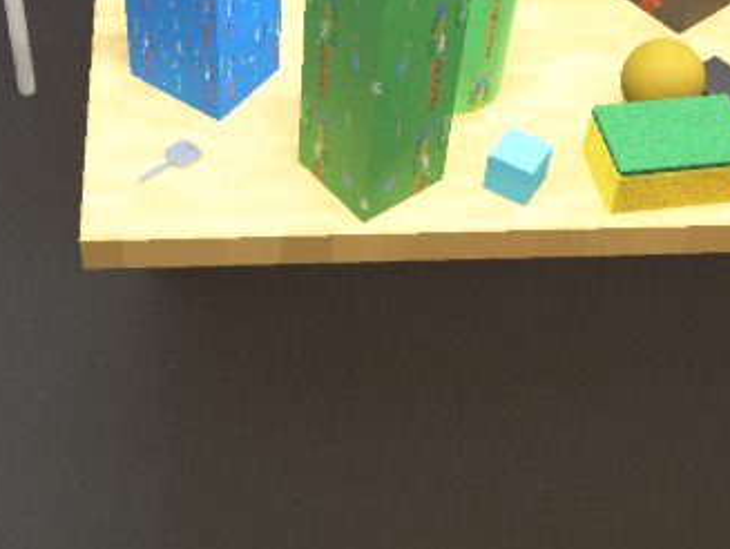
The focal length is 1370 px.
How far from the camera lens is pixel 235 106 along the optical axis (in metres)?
0.893

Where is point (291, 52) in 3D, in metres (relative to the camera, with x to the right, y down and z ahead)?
(-0.051, -0.153, 0.935)

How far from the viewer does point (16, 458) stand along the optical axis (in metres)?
1.787

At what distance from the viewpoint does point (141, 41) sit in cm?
87.8

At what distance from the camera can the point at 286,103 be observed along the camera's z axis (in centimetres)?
90.2

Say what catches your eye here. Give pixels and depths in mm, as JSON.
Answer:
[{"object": "sponge", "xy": [670, 152], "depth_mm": 836}]

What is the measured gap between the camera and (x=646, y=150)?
2.743ft

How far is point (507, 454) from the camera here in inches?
72.67

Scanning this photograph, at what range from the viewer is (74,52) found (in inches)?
90.72

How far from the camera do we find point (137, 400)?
1.858 meters
